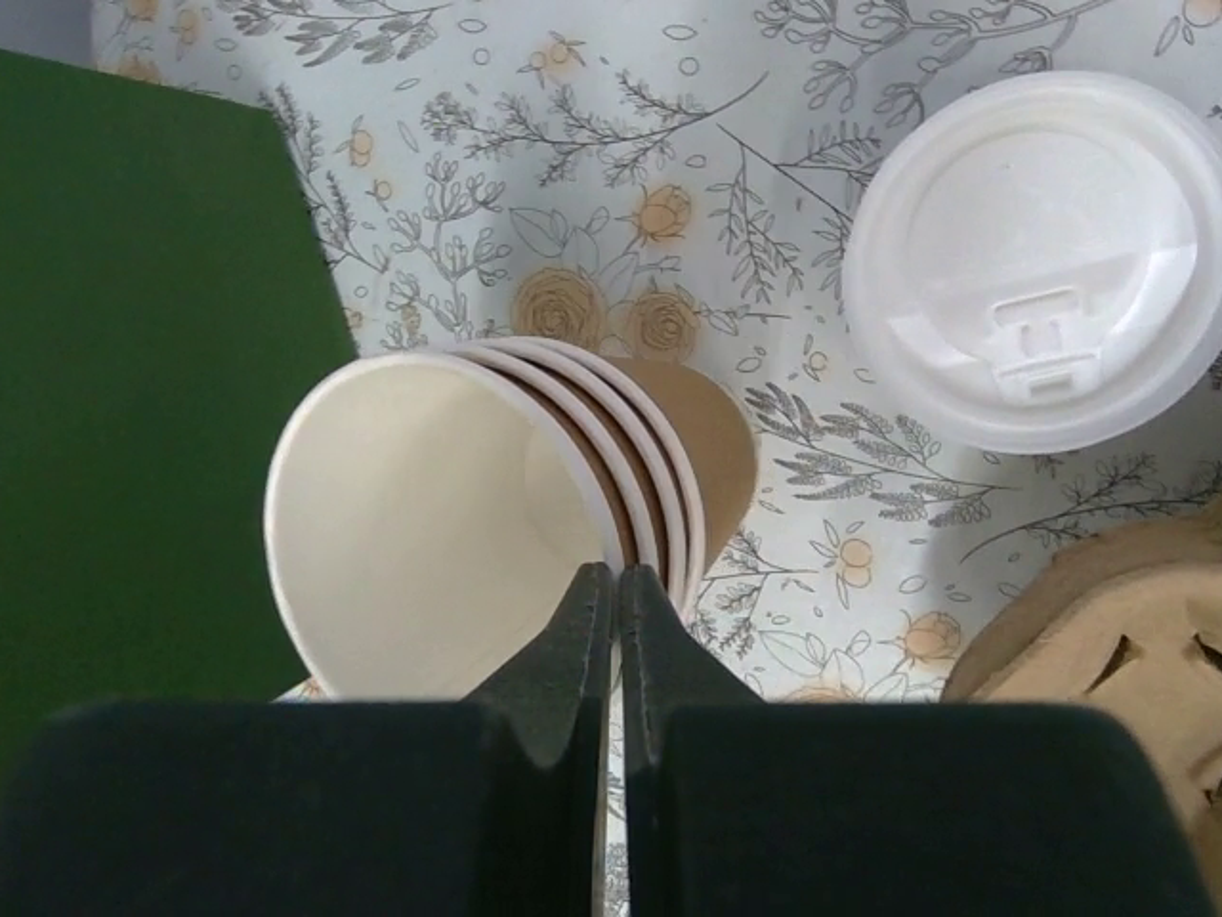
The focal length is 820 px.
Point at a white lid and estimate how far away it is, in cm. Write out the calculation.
Pixel: (1051, 253)
Edge pixels: (939, 111), (1158, 412)
Apparent size = sqrt((1158 - 939)^2 + (412 - 111)^2) = 372 px
Actual size: about 9.3 cm
Depth = focal length * actual size / apparent size = 820 * 9.3 / 372 = 20.5 cm
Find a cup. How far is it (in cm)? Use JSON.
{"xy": [438, 516], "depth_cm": 19.9}
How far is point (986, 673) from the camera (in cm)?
20.9
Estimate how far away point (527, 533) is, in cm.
21.6
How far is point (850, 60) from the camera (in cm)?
25.4
